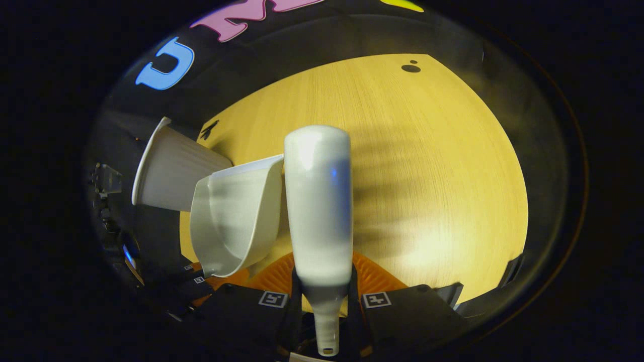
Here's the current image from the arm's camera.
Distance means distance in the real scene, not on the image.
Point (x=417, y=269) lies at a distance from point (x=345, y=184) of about 206 millimeters.
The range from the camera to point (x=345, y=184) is 84 millimeters.
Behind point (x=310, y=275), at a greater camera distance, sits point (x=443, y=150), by 114 millimeters.
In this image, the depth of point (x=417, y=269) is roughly 174 millimeters.
